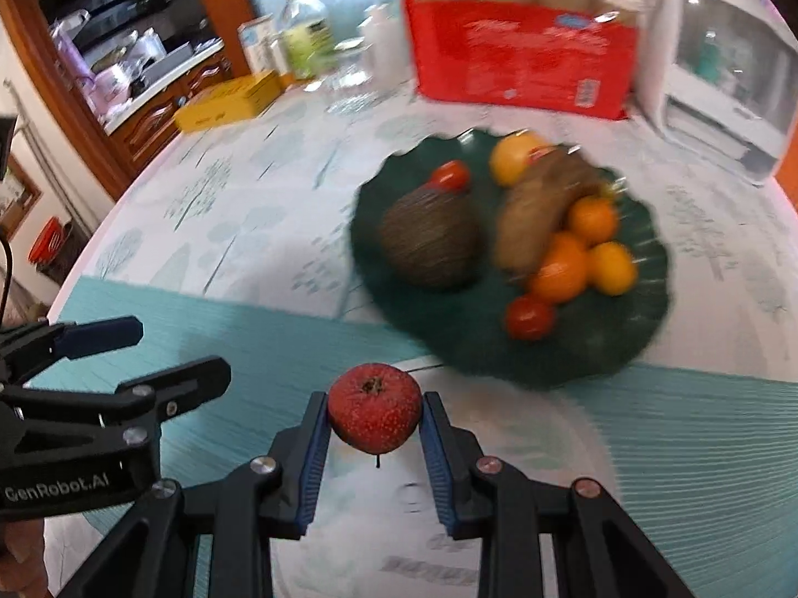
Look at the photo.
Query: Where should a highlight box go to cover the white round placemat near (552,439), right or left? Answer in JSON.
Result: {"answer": "right"}
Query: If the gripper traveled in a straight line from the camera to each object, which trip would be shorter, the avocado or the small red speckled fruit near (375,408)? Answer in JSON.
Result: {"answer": "the small red speckled fruit"}
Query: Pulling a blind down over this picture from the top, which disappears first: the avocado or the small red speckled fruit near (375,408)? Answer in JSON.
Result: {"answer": "the avocado"}
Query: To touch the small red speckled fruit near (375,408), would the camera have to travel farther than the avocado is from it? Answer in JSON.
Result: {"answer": "no"}
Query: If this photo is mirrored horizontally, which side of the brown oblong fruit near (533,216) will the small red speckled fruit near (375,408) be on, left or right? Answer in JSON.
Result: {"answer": "right"}
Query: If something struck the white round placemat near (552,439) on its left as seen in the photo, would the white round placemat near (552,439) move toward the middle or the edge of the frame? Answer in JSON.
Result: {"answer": "the edge"}
